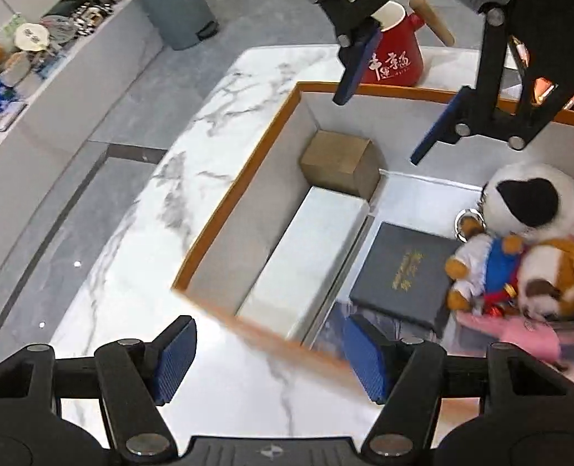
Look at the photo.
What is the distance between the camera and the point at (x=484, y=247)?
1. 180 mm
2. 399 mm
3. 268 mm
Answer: 3
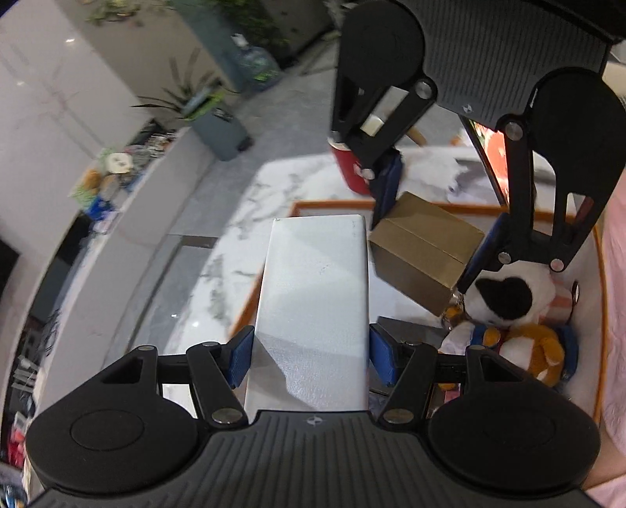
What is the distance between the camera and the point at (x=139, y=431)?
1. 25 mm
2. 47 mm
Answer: 2
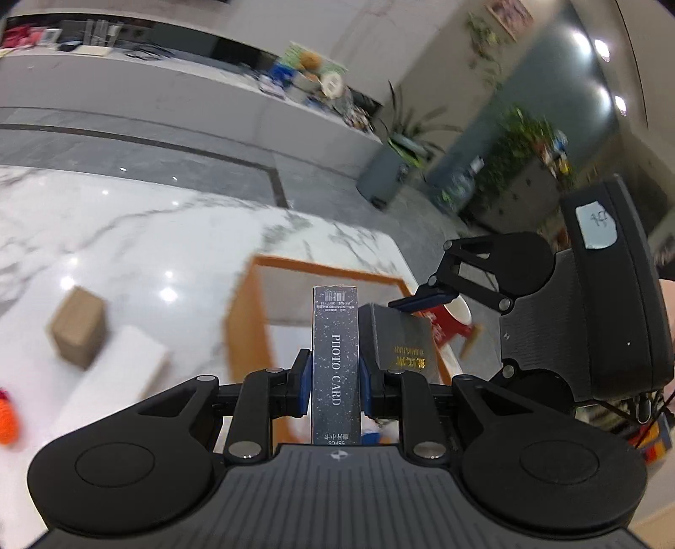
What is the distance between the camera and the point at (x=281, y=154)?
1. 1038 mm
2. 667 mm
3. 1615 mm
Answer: 3
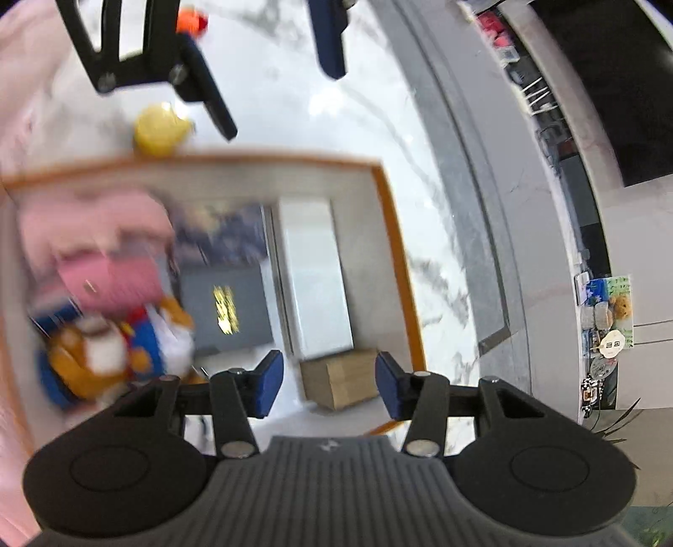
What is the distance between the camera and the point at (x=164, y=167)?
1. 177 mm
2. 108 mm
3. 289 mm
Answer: 1
